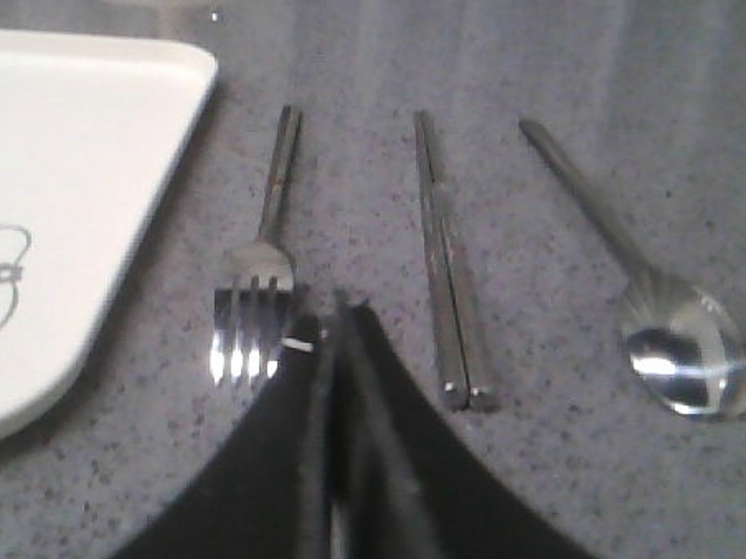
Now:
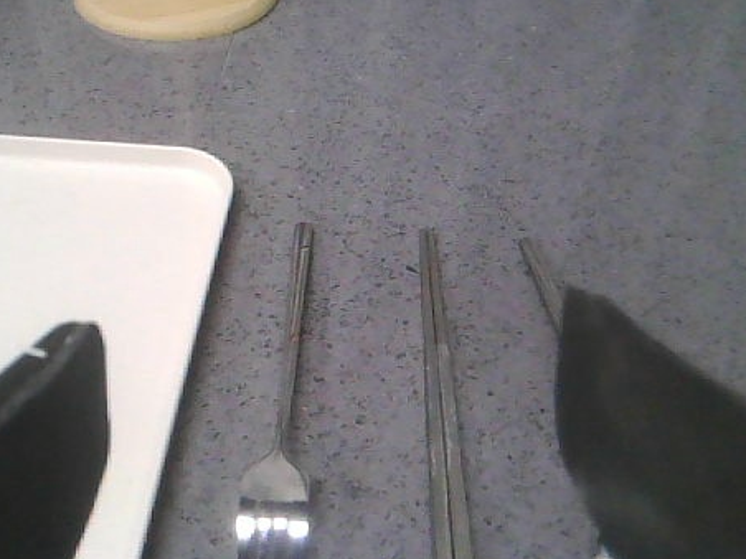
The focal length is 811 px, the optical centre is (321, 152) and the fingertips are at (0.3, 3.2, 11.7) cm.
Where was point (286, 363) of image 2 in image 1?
[271, 196]
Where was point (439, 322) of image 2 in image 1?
[437, 168]
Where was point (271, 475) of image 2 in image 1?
[251, 257]
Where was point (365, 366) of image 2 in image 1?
[357, 205]
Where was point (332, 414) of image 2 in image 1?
[322, 237]
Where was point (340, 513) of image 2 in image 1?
[331, 308]
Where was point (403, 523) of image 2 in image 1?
[401, 317]
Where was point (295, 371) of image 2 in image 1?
[281, 202]
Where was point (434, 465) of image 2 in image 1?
[435, 267]
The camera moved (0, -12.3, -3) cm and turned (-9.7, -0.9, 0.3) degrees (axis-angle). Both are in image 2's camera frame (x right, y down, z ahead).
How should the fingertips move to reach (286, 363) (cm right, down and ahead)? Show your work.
Match in image 1: (271, 196)
Lens distortion: small
Corrected for the turn = (271, 196) rotated by (9.7, 0.9, -0.3) degrees = (283, 58)
Shift in y = 58 - 363 = -305 px
Pixels from centre = 58 - 152 = -94 px
Depth = (focal length × move down - pixels from centre × move ahead) / shift = (811 × (-12.3) - (-94) × (-3)) / (-305) = (-9975.3 - 282) / (-305) = -10257.3 / (-305) = 33.6 cm
Right of the camera = (x - centre x) × depth / focal length = (286 - 321) × 33.6 / 811 = -1.5 cm
Down from the camera = (y - centre y) × depth / focal length = (363 - 152) × 33.6 / 811 = 8.7 cm
From the fingertips = (right, down, depth) - fingertips = (-1.5, 8.7, 33.6) - (0.3, 3.2, 11.7) = (-1.8, 5.5, 21.9) cm
Between the fingers? no
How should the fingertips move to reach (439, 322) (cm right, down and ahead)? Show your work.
Match in image 1: (437, 168)
Lens distortion: small
Corrected for the turn = (437, 168) rotated by (9.7, 0.9, -0.3) degrees = (451, 29)
Shift in y = 29 - 322 = -293 px
Pixels from centre = 29 - 152 = -123 px
Depth = (focal length × move down - pixels from centre × move ahead) / shift = (811 × (-12.3) - (-123) × (-3)) / (-293) = (-9975.3 - 369) / (-293) = -10344.3 / (-293) = 35.3 cm
Right of the camera = (x - centre x) × depth / focal length = (439 - 321) × 35.3 / 811 = 5.1 cm
Down from the camera = (y - centre y) × depth / focal length = (322 - 152) × 35.3 / 811 = 7.4 cm
From the fingertips = (right, down, depth) - fingertips = (5.1, 7.4, 35.3) - (0.3, 3.2, 11.7) = (4.8, 4.2, 23.6) cm
Between the fingers? no
